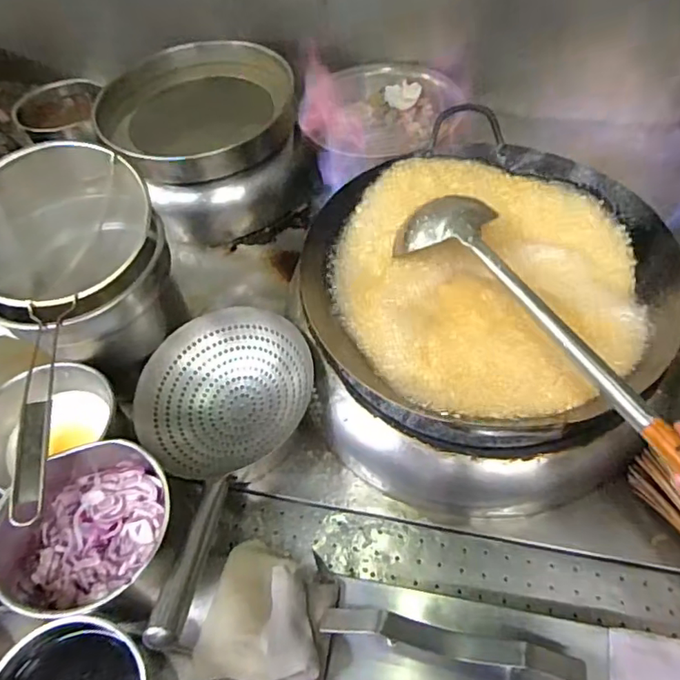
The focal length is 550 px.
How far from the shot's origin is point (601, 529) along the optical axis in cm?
64.6

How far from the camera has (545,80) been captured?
979 mm

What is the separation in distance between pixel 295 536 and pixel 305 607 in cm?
14.5

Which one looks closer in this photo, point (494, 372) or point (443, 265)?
point (494, 372)

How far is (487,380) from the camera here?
1.894ft

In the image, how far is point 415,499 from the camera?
0.70 meters

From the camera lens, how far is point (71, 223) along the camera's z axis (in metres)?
0.75

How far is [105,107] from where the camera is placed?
974 mm

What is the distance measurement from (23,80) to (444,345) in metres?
1.27

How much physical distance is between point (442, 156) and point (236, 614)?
2.112 ft

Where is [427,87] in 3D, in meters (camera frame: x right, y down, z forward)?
(0.161, -0.458, 1.018)

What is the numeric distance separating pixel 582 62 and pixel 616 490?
72.5 centimetres

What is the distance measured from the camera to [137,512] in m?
0.62

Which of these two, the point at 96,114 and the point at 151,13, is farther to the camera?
the point at 151,13

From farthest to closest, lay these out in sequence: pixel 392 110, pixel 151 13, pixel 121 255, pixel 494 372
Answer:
pixel 151 13 → pixel 392 110 → pixel 121 255 → pixel 494 372

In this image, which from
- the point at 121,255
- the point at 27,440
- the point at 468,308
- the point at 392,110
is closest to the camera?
the point at 27,440

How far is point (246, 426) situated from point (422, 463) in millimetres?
244

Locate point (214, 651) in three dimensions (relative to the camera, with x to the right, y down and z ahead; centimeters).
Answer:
(-13.0, 32.4, 56.1)

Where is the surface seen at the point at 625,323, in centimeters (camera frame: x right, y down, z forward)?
(32.3, -1.8, 60.5)

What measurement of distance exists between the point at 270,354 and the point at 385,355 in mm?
215

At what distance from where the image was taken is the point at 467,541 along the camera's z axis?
641 millimetres

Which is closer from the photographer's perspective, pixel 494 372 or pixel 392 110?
pixel 494 372

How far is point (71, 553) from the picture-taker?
596 millimetres
